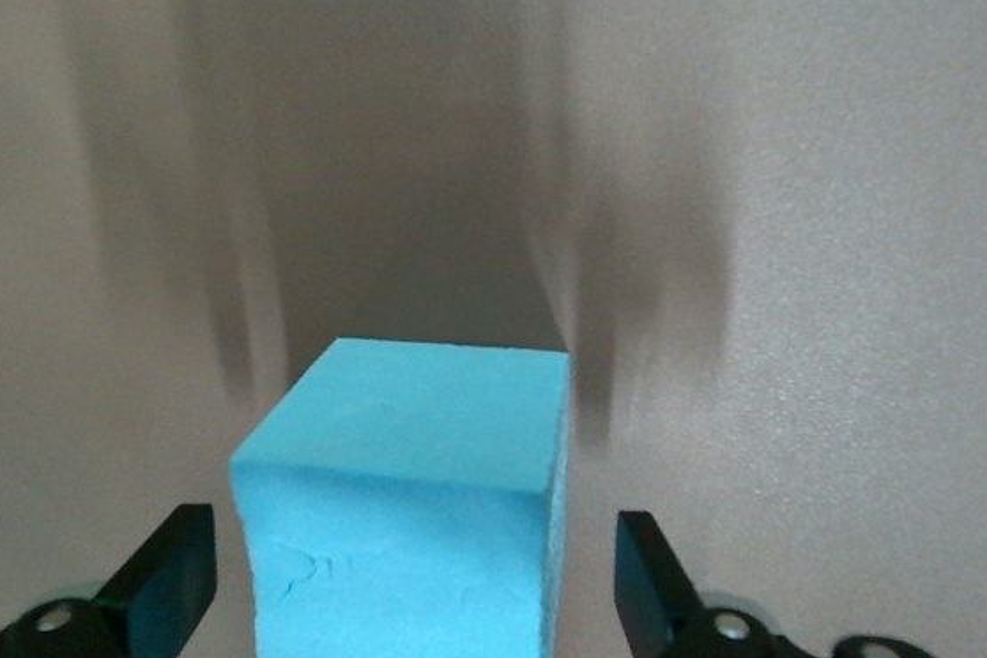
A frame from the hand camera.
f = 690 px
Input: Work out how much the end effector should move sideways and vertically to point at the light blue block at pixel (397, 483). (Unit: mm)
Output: left 0 and up 33
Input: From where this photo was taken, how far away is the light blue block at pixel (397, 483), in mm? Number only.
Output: 116
